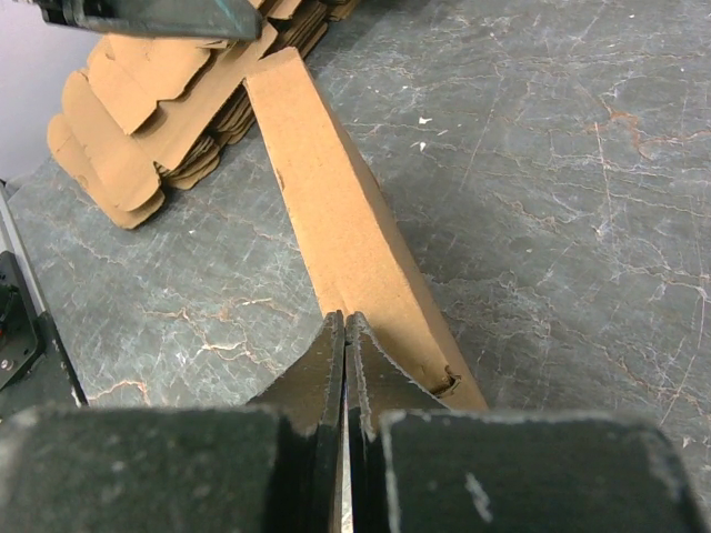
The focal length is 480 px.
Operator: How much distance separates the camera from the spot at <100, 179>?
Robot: Around 54.0 centimeters.
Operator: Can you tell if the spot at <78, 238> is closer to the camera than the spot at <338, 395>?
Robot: No.
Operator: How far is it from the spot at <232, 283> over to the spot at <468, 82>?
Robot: Around 24.1 centimeters.
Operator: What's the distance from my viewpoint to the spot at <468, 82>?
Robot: Around 36.8 centimeters.
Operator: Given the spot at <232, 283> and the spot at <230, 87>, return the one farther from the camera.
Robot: The spot at <230, 87>.
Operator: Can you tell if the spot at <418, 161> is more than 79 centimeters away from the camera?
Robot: No.
